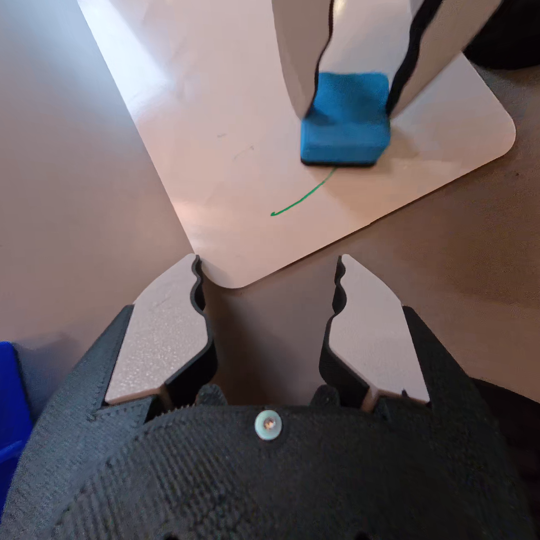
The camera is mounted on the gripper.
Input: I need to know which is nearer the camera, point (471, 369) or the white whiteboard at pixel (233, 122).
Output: Point (471, 369)
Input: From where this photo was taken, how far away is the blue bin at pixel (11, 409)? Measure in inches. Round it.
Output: 5 inches
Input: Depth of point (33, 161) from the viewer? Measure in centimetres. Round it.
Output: 16 centimetres
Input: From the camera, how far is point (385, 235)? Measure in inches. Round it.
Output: 6 inches
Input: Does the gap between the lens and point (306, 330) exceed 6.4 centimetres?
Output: Yes
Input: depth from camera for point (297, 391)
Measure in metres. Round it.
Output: 0.13 metres
